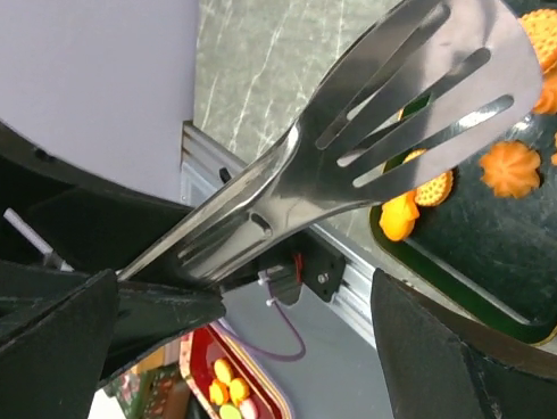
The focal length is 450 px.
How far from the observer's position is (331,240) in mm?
523

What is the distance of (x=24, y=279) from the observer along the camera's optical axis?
139 millimetres

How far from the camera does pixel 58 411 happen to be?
10.2 cm

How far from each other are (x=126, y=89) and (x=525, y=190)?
543mm

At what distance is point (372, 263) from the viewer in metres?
0.480

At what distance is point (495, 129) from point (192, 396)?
1.054 m

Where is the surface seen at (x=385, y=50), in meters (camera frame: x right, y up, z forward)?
(0.026, 0.039, 0.111)

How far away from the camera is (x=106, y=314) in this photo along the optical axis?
5.29 inches

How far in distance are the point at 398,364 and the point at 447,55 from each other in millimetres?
79

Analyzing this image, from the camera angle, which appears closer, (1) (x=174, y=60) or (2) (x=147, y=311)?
(2) (x=147, y=311)

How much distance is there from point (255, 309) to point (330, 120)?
0.595 m

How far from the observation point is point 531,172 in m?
0.325

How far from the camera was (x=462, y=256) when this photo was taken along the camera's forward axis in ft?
1.277

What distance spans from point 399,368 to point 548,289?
0.912ft

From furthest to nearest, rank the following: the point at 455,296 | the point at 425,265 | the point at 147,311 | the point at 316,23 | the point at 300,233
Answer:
1. the point at 300,233
2. the point at 316,23
3. the point at 425,265
4. the point at 455,296
5. the point at 147,311

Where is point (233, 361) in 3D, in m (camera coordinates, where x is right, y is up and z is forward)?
(-0.074, -0.248, 0.720)

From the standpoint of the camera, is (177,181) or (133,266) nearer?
(133,266)

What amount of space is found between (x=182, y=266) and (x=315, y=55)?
376 millimetres

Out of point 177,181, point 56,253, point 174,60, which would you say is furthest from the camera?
point 177,181

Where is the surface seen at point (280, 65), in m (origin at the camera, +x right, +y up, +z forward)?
(0.001, 0.169, 0.533)

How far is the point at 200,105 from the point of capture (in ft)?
2.308

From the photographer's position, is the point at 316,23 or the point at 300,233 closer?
the point at 316,23

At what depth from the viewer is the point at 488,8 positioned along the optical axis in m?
0.104
